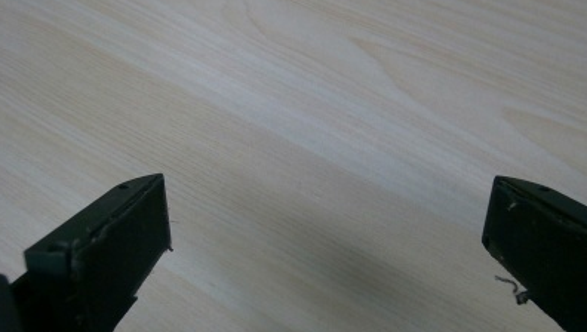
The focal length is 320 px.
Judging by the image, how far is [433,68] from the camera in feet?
0.56

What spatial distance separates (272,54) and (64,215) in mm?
135

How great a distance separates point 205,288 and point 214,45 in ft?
0.43

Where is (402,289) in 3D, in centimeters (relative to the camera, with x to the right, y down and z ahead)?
(4.8, 5.5, 14.1)

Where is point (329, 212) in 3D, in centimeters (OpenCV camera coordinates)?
(1.7, 2.2, 15.3)

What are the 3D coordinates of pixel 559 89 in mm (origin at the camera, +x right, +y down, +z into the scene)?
(139, -40, 165)

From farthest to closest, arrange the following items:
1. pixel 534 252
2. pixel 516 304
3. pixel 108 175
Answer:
pixel 108 175 → pixel 516 304 → pixel 534 252

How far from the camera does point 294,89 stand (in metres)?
0.17

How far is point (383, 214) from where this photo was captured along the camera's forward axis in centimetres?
15.1

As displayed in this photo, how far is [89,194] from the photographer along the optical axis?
0.16 metres

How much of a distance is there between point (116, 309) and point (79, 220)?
2.0 cm

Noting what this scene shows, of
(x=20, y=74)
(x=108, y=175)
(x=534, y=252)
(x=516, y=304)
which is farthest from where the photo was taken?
(x=20, y=74)

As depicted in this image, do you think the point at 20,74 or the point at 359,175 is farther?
the point at 20,74

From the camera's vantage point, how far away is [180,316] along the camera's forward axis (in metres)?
0.14

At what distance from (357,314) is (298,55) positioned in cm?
13.4

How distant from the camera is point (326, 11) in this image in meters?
0.19

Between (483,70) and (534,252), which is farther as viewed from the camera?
(483,70)

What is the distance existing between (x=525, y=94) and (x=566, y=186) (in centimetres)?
5.0

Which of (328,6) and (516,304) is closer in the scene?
(516,304)

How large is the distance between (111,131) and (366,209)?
13.8 centimetres

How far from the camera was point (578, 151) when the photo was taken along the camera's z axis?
6.11 inches

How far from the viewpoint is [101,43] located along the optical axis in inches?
7.42

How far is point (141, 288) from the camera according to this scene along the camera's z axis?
147mm
